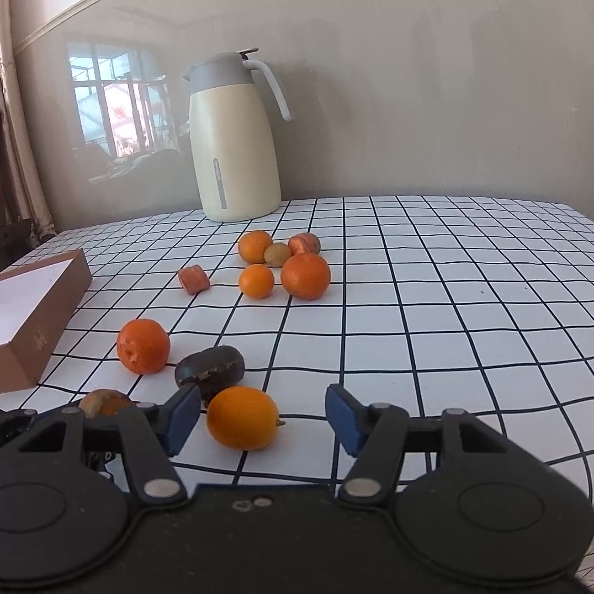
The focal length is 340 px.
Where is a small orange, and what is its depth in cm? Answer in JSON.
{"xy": [255, 279], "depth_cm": 28.9}
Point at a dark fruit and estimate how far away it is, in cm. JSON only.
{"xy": [214, 370], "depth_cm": 18.5}
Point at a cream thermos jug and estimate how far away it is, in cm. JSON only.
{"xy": [232, 145], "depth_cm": 45.1}
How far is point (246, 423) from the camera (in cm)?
15.5
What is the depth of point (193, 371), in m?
0.188
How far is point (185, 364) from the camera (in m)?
0.195
